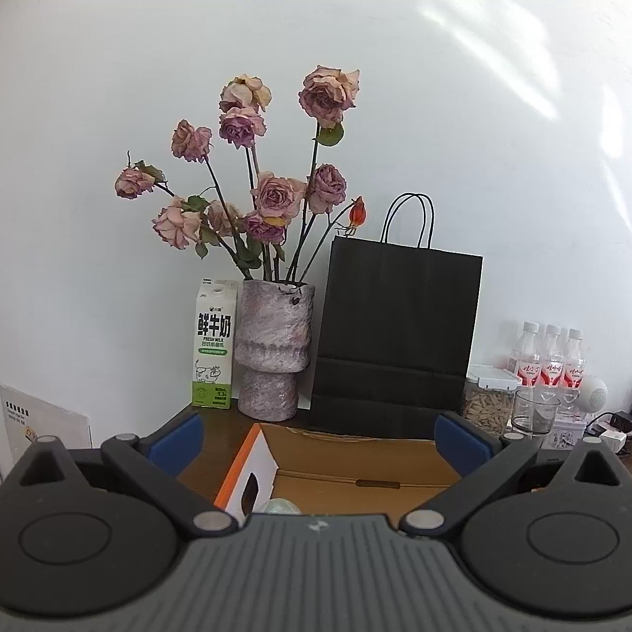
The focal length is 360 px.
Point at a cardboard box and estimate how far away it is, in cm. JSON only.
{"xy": [321, 472], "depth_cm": 45.1}
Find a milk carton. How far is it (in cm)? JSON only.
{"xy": [216, 304], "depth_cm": 62.8}
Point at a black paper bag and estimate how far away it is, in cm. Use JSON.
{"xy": [399, 312], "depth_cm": 59.2}
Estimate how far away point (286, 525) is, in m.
0.058
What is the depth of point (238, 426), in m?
0.593
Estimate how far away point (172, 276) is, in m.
0.730
